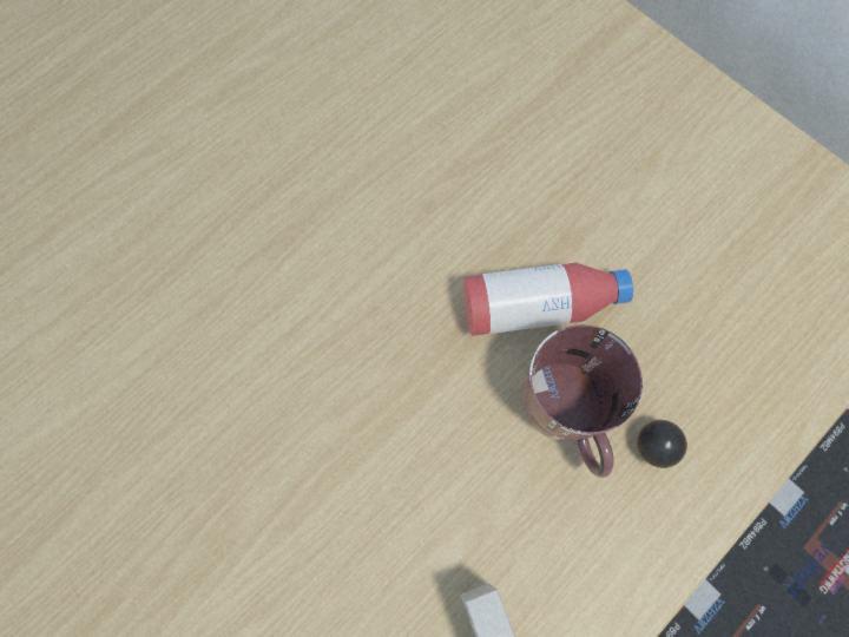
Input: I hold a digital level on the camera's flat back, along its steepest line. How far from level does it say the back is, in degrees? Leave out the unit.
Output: 19
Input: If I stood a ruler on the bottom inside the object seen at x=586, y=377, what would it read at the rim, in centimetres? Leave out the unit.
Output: 8.6
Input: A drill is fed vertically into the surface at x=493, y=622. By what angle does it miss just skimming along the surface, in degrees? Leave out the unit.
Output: 90
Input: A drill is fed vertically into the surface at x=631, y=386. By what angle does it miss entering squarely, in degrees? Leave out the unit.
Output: 87
